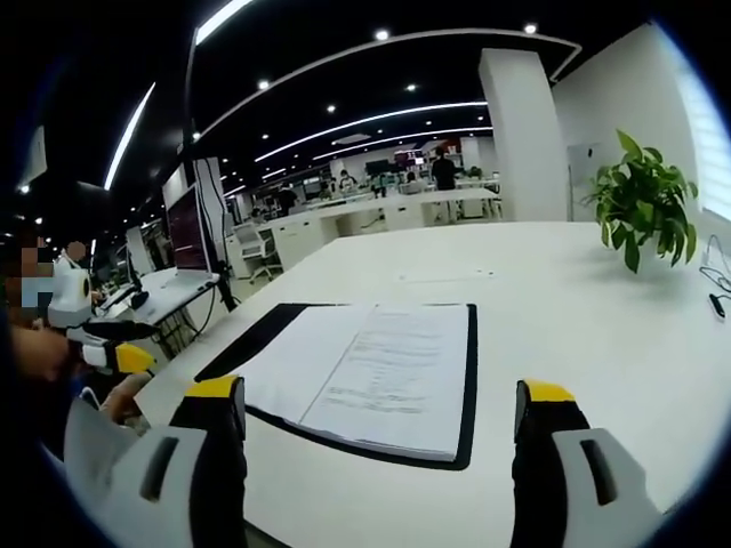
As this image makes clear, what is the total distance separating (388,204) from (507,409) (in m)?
2.383

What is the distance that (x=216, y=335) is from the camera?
0.509m

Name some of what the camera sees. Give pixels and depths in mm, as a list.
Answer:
- folder [465,383]: 270 mm

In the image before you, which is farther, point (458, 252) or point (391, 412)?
point (458, 252)

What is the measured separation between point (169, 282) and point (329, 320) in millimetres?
624

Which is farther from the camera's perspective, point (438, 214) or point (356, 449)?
point (438, 214)

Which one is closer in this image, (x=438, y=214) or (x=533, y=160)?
(x=533, y=160)

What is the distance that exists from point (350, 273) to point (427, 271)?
23.5cm

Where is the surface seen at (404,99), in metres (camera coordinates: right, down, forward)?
(0.609, -3.681, 3.890)

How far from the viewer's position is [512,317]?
37.0cm

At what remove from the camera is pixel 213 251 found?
0.572 m

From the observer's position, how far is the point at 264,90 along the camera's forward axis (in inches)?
85.05

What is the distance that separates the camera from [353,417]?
24.8cm

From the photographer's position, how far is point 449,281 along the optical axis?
54.9cm

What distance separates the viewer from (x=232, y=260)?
3.195 meters

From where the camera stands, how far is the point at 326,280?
2.356 feet

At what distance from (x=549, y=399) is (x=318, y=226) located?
274.9 cm

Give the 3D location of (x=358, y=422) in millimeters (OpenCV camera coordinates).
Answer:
(-19, 162, 239)
